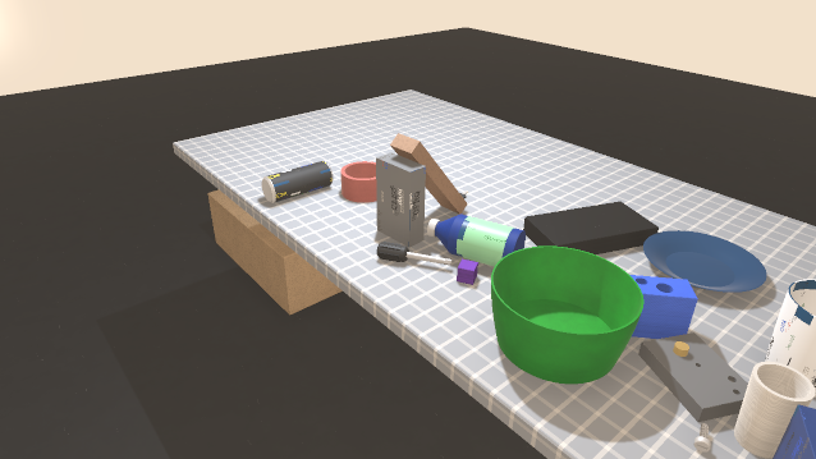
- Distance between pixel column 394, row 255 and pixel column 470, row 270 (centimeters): 12.5 cm
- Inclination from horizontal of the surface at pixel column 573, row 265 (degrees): 83 deg
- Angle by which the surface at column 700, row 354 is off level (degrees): 0 deg
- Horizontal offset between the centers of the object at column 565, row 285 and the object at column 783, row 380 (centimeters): 23.8 cm
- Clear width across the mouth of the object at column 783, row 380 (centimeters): 4.6 cm
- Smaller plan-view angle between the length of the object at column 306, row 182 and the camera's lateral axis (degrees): 39 deg
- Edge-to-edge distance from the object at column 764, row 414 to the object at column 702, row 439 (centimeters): 2.8 cm
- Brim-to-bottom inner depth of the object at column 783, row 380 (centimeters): 8.2 cm
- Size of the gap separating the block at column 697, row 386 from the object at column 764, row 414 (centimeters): 1.2 cm
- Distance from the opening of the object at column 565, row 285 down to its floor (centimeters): 8.1 cm
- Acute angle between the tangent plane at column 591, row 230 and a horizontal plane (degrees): 0 deg
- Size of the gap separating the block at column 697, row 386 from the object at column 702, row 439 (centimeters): 1.0 cm
